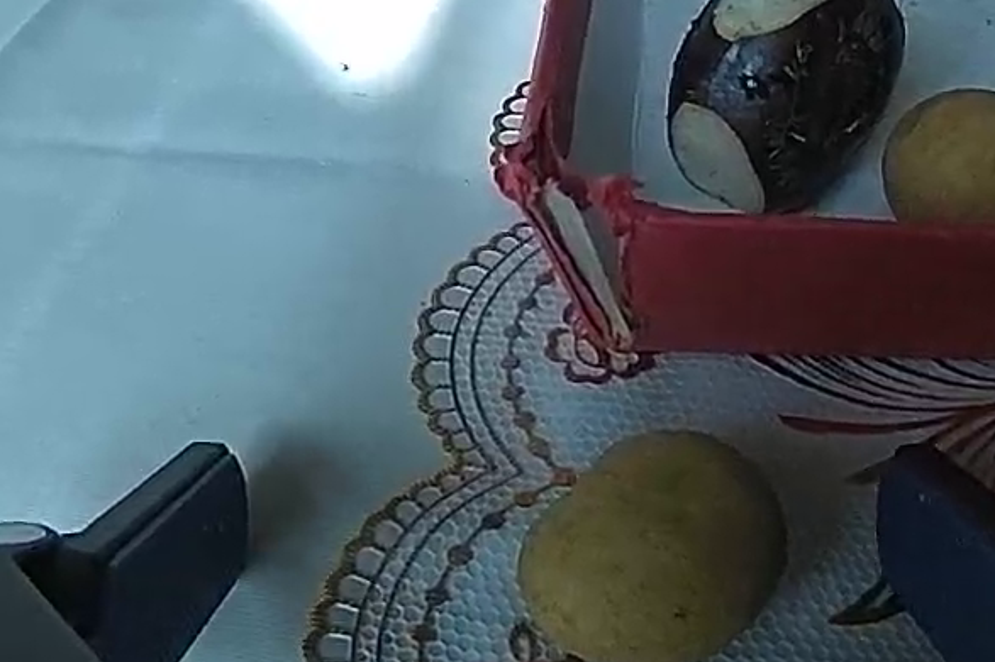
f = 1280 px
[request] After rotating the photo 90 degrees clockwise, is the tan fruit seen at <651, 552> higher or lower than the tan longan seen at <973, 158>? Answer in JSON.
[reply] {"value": "higher"}
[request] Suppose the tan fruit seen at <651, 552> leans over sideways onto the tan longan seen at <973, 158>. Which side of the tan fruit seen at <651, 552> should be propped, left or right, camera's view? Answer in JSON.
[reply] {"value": "right"}
